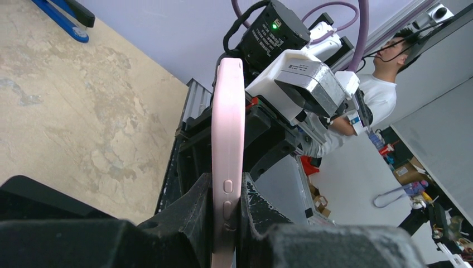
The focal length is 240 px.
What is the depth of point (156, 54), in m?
0.714
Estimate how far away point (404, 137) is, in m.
2.873
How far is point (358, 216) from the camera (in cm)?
260.3
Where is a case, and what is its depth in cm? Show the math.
Pixel: (227, 111)
Edges: (212, 162), (242, 163)
Apparent size = sqrt((242 - 212)^2 + (163 - 162)^2) = 30 px
Physical size: about 1.1 cm
Distance = focal length * physical size / apparent size = 240 * 1.1 / 30 = 8.8 cm
